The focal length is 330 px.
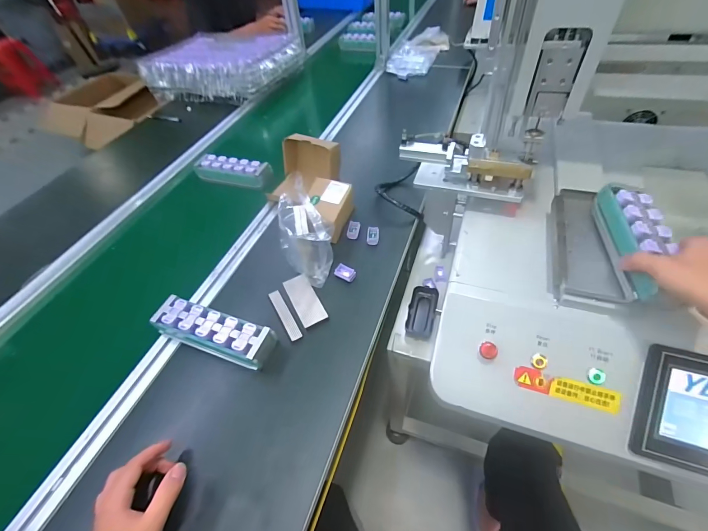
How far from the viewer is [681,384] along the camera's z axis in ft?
1.394

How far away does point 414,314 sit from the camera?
649 millimetres

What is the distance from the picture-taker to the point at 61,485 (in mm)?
415

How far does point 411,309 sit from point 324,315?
19.3 cm

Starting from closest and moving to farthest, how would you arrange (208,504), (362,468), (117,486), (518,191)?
1. (117,486)
2. (208,504)
3. (518,191)
4. (362,468)

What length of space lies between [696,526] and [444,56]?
1.575 meters

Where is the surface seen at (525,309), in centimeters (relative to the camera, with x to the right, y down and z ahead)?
(24.8, 6.4, 47.5)

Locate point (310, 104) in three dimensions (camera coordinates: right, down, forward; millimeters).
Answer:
(-182, -674, 1371)

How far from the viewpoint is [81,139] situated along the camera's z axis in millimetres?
2173

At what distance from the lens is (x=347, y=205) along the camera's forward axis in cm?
67.5

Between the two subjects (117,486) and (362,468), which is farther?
(362,468)

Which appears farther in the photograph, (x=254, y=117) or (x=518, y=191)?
(x=254, y=117)

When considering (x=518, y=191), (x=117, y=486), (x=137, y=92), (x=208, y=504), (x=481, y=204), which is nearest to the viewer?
(x=117, y=486)

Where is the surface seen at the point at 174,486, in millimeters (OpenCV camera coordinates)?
(-201, 248, 367)

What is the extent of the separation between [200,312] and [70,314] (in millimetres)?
416

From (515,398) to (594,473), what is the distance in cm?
91.3

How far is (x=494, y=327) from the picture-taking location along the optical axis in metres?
0.483

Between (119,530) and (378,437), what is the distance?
2.887ft

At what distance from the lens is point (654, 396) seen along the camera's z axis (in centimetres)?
42.1

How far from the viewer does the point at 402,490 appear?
39.58 inches

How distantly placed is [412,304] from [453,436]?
0.594 metres

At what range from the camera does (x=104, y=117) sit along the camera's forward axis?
2159 mm

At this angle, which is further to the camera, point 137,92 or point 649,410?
point 137,92
